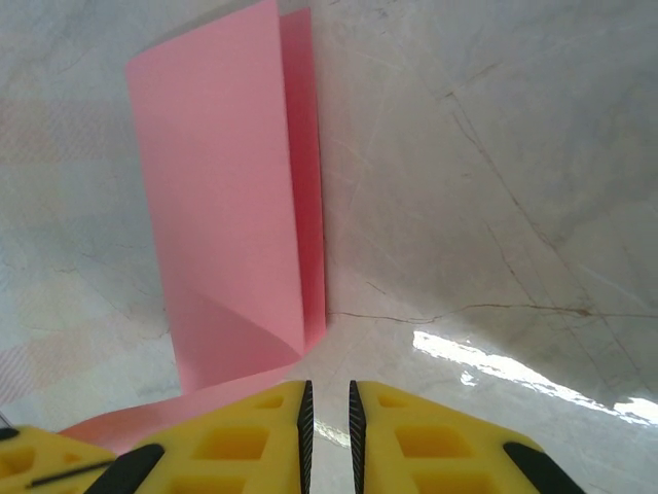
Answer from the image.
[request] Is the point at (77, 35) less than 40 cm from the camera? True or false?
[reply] true
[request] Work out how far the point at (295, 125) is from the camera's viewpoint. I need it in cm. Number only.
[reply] 12.2
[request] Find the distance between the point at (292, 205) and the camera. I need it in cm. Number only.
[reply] 12.9
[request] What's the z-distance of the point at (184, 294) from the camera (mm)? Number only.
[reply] 180
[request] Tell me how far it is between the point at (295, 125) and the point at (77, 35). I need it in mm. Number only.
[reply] 135
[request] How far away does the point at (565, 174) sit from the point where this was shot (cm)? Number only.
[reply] 8.5
